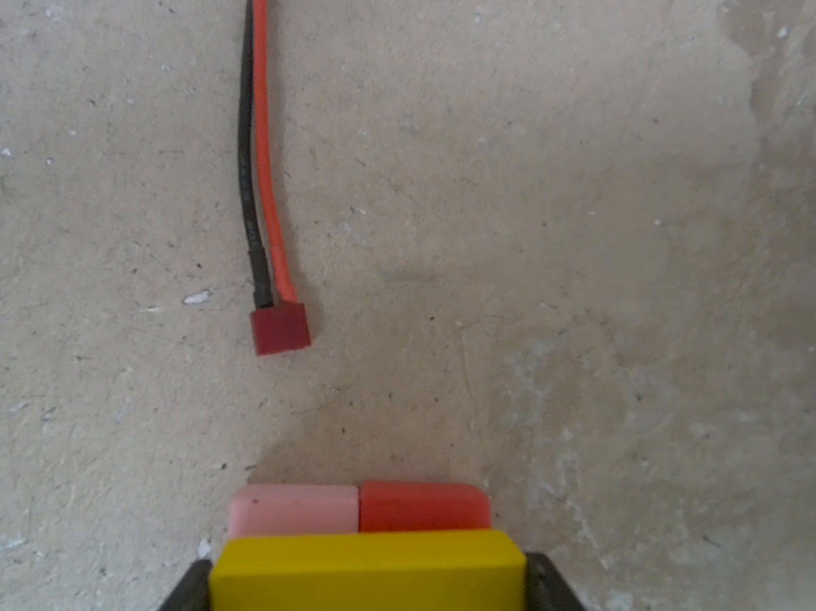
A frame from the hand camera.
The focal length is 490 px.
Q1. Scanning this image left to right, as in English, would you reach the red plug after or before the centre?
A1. before

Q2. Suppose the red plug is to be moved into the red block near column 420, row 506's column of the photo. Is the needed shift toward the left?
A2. no

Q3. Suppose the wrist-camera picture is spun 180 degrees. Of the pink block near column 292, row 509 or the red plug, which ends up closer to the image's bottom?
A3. the red plug

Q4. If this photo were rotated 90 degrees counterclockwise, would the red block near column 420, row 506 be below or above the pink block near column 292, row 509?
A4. above

